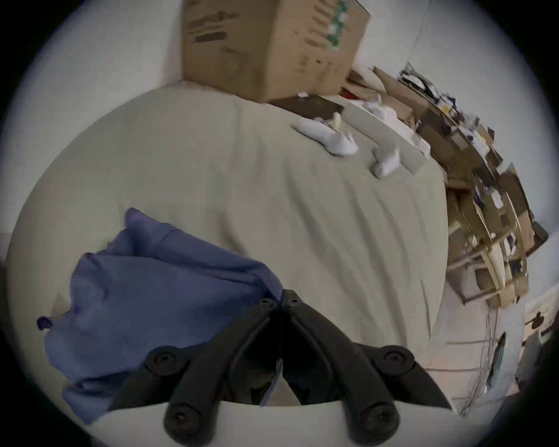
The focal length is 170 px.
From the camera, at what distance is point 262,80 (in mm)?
321

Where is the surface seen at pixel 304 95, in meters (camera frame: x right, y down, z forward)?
(0.083, -0.438, 0.447)

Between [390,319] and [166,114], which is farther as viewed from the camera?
[166,114]

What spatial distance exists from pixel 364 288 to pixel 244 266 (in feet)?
0.443

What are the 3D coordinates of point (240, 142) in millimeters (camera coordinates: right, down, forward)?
(-66, -138, 252)

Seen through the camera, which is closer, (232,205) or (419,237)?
(232,205)

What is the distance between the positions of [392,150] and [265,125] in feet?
0.970

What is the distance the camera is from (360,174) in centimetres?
27.0

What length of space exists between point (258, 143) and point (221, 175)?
0.317ft

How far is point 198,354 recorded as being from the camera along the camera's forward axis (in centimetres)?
4.7

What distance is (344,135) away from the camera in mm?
265

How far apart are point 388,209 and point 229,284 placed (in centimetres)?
26.1

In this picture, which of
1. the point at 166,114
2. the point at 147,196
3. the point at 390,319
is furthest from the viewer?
the point at 166,114

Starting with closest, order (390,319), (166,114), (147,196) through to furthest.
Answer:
(390,319)
(147,196)
(166,114)

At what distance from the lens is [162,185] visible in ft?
0.604

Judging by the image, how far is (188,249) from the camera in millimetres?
139

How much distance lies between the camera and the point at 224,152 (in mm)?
233

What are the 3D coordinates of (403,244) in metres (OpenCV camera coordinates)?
(0.189, 0.031, 0.208)

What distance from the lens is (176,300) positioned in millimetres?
121

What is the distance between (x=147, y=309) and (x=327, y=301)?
177 mm

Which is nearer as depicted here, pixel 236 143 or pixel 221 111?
pixel 236 143

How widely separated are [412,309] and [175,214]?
325 millimetres

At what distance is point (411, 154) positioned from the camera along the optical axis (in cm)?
31.6
